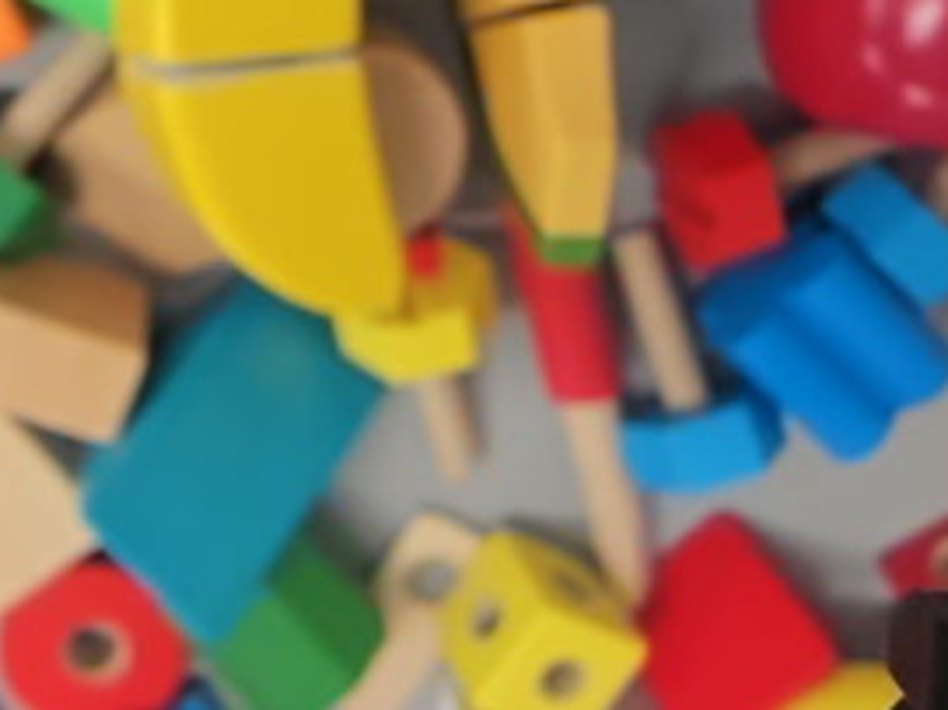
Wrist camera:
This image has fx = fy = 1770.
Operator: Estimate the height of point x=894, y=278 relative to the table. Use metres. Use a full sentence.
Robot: Point x=894, y=278 is 0.030 meters above the table.
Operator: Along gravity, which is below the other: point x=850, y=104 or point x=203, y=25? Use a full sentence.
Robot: Of point x=850, y=104 and point x=203, y=25, point x=850, y=104 is lower.
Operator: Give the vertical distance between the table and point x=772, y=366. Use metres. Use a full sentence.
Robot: Measured up from the table, point x=772, y=366 is at 0.032 meters.
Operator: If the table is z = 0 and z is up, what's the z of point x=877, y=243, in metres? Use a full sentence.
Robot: Point x=877, y=243 is 0.028 meters above the table.
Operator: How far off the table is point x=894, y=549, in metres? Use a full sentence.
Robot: Relative to the table, the height of point x=894, y=549 is 0.000 meters.
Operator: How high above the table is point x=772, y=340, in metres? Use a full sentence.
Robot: Point x=772, y=340 is 0.033 meters above the table.
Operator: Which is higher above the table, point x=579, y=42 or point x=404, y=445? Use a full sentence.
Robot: The one that's higher is point x=579, y=42.
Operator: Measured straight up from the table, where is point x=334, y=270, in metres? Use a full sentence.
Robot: Relative to the table, the height of point x=334, y=270 is 0.071 meters.
